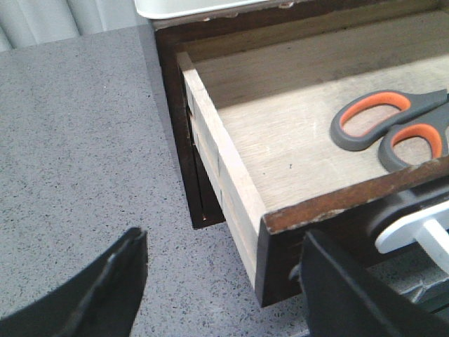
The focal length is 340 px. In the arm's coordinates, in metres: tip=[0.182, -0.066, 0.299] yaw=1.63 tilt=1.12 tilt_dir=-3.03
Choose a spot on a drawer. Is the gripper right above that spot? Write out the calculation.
Drawer: at (231, 182)
Spot straight below the gripper: below the image
Gap right in the image ≈ 0.002 m
Gap up in the image ≈ 0.053 m
Image right, in the arm's axes = (cos(yaw), sin(yaw)) = (cos(1.63), sin(1.63)) = (-0.059, 0.998)
Image up, in the arm's axes = (-sin(yaw), cos(yaw)) = (-0.998, -0.059)
Move = gap right * image right + gap up * image up = 0.002 * (-0.059, 0.998) + 0.053 * (-0.998, -0.059) = (-0.053, -0.001) m
Goal = tip + move = (0.182, -0.066) + (-0.053, -0.001) = (0.129, -0.067) m
Distance to move = sqrt((-0.053)^2 + (-0.001)^2) = 0.053 m
Lined up (within 0.02 m)? 0.053 >= 0.02, so no
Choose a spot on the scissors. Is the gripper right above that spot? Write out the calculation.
Scissors: at (393, 126)
Spot straight below the gripper: below the image
Gap right in the image ≈ 0.119 m
Gap up in the image ≈ 0.136 m
Image right, in the arm's axes = (cos(yaw), sin(yaw)) = (cos(1.63), sin(1.63)) = (-0.059, 0.998)
Image up, in the arm's axes = (-sin(yaw), cos(yaw)) = (-0.998, -0.059)
Move = gap right * image right + gap up * image up = 0.119 * (-0.059, 0.998) + 0.136 * (-0.998, -0.059) = (-0.143, 0.111) m
Goal = tip + move = (0.182, -0.066) + (-0.143, 0.111) = (0.039, 0.045) m
Distance to move = sqrt((-0.143)^2 + 0.111^2) = 0.181 m
Lined up (within 0.02 m)? 0.181 >= 0.02, so no
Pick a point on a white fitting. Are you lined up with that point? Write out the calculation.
White fitting: at (414, 227)
Spot straight below the gripper: below the image
Gap right in the image ≈ 0.086 m
Gap up in the image ≈ 0.031 m
Image right, in the arm's axes = (cos(yaw), sin(yaw)) = (cos(1.63), sin(1.63)) = (-0.059, 0.998)
Image up, in the arm's axes = (-sin(yaw), cos(yaw)) = (-0.998, -0.059)
Move = gap right * image right + gap up * image up = 0.086 * (-0.059, 0.998) + 0.031 * (-0.998, -0.059) = (-0.036, 0.084) m
Goal = tip + move = (0.182, -0.066) + (-0.036, 0.084) = (0.146, 0.018) m
Distance to move = sqrt((-0.036)^2 + 0.084^2) = 0.091 m
Lined up (within 0.02 m)? 0.091 >= 0.02, so no
